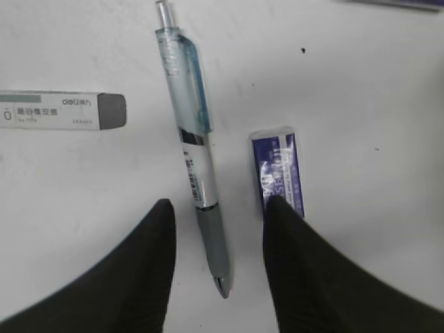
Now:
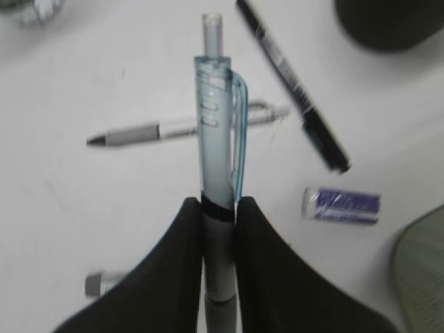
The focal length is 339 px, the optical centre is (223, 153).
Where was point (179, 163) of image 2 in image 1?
out of view
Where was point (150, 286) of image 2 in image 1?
on the gripper
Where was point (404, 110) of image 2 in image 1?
out of view
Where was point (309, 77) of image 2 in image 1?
out of view
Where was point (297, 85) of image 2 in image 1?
out of view
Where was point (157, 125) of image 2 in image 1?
out of view
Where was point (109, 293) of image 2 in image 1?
on the gripper
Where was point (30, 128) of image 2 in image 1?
out of view
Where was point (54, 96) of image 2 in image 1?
out of view
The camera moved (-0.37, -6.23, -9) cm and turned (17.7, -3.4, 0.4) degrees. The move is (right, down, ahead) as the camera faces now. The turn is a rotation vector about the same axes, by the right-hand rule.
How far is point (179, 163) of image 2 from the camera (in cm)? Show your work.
In image 1: out of view, so can't triangulate
Estimated depth ≈ 24.8 cm
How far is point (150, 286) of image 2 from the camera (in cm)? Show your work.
In image 1: it moves with the camera, so can't triangulate
Estimated depth ≈ 6.9 cm
